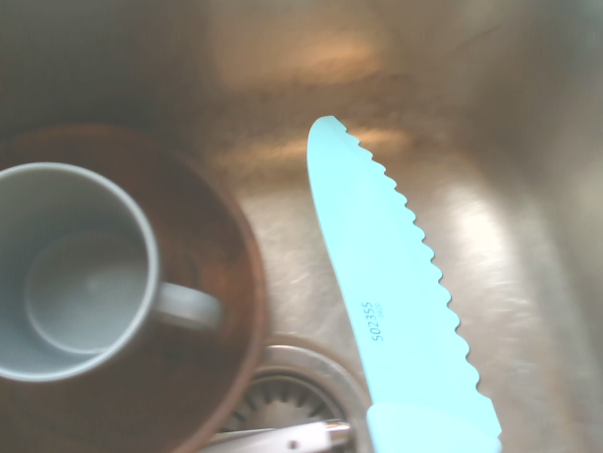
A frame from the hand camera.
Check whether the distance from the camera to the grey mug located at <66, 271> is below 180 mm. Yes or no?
no
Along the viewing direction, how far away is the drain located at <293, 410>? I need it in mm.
354 mm
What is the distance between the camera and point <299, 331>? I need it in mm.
353 mm
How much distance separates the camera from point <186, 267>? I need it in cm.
33.9 cm
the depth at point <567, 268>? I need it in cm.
33.9 cm
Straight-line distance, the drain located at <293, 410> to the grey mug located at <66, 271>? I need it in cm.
15.1 cm
